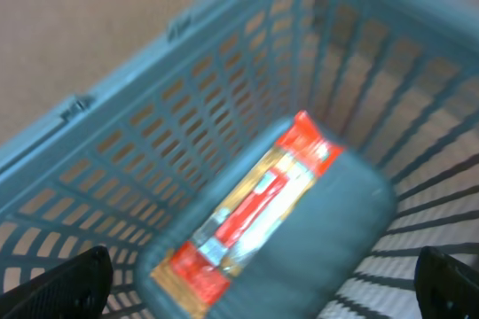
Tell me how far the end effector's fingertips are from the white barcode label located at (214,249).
about 29.3 cm
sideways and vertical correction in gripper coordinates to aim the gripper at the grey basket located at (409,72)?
right by 14.7 cm, up by 2.7 cm
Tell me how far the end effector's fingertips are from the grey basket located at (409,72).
about 26.4 cm
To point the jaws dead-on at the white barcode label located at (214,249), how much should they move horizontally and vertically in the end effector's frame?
left by 5.7 cm, down by 19.4 cm
